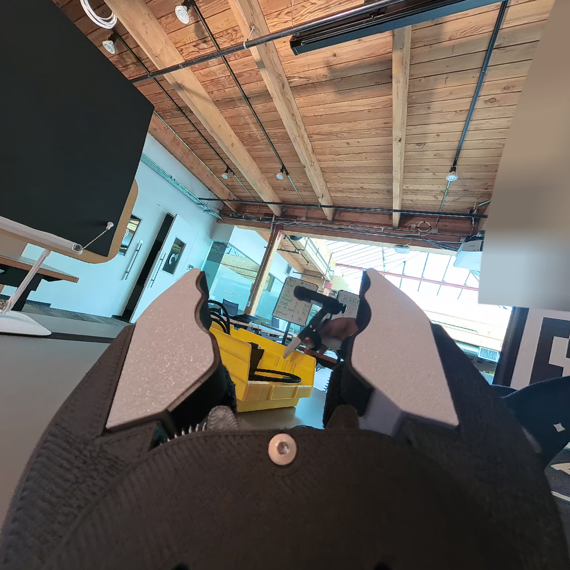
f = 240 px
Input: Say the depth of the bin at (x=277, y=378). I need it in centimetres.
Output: About 42.6 cm
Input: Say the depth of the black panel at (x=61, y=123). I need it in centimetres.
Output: About 44.4 cm
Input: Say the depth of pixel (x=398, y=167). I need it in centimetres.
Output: About 297.7 cm
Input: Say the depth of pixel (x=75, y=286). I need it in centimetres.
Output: About 394.3 cm
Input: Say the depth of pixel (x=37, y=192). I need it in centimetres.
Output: About 40.5 cm
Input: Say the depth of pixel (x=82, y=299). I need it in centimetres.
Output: About 408.0 cm
